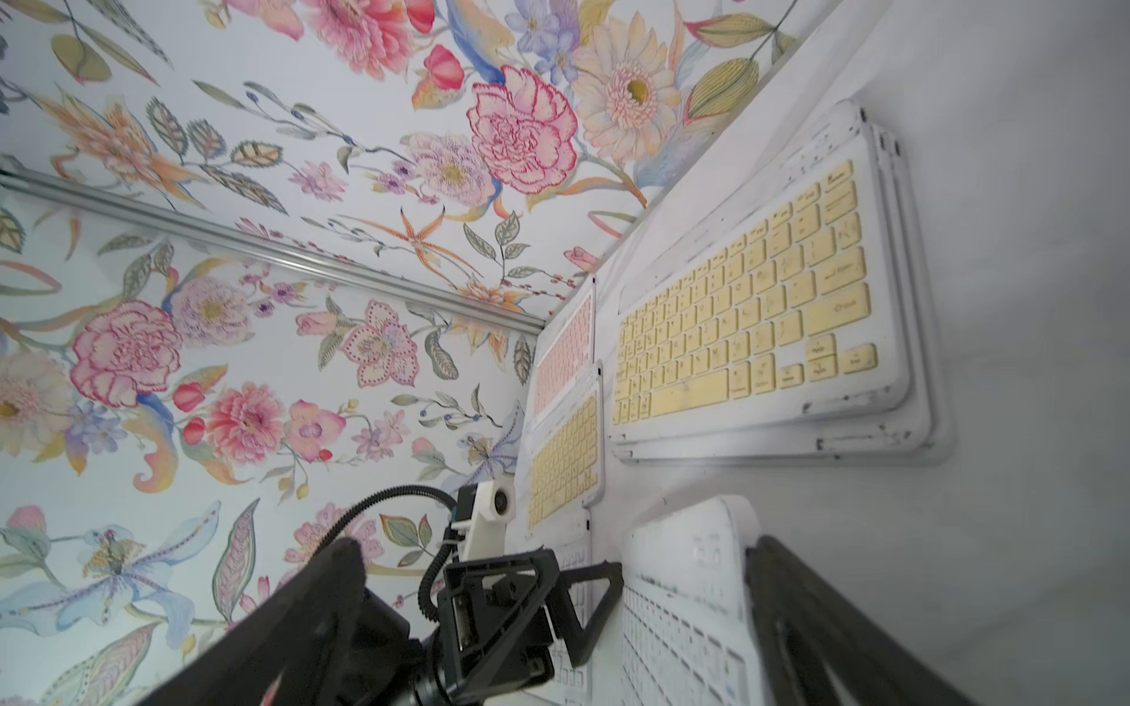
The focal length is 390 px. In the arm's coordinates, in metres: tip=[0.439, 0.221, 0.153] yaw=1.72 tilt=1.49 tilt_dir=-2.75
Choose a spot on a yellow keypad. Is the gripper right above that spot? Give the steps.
Yellow keypad: at (562, 476)
Where the gripper would land: (973, 636)
Gap right in the picture ≈ -0.317 m
Gap up in the picture ≈ 0.228 m
Picture right, in the arm's axes = (cos(yaw), sin(yaw)) = (cos(1.72), sin(1.72)) = (-0.149, 0.989)
Picture up, in the arm's axes = (-sin(yaw), cos(yaw)) = (-0.989, -0.149)
Move = gap right × picture right + gap up × picture up = -0.317 × (-0.149, 0.989) + 0.228 × (-0.989, -0.149) = (-0.178, -0.347) m
New position = tip + move = (0.439, 0.221) + (-0.178, -0.347) = (0.261, -0.126) m
Distance to move = √((-0.178)² + (-0.347)²) = 0.390 m
Lined up (within 0.02 m)? 0.390 ≥ 0.02, so no
